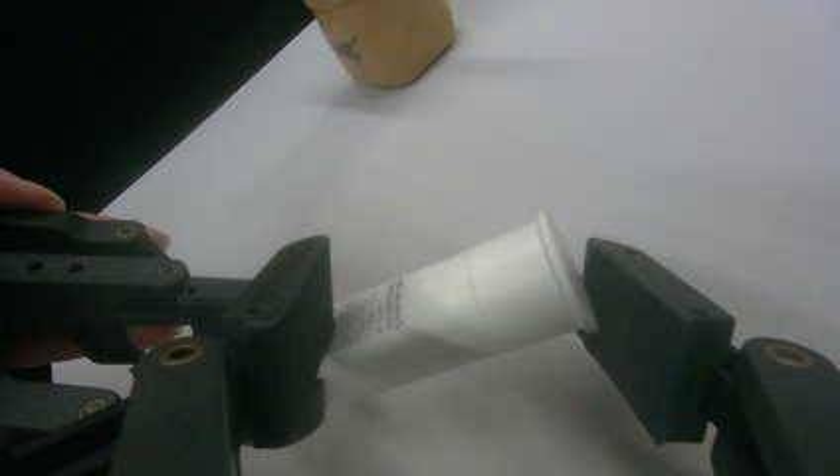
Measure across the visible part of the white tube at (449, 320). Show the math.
Real span ~ 2.3 cm
Opposite edges: (434, 265), (462, 364)
Span in the image = sqrt((462 - 434)**2 + (364 - 265)**2) = 103 px
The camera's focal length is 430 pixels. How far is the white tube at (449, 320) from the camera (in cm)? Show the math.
Distance from the camera = focal length * real span / span in the image = 430 * 2.3 / 103 = 9.6 cm
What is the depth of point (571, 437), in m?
0.108
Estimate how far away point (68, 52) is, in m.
0.382
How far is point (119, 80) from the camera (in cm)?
41.1
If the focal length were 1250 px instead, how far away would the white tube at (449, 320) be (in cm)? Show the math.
Distance from the camera = focal length * real span / span in the image = 1250 * 2.3 / 103 = 27.9 cm
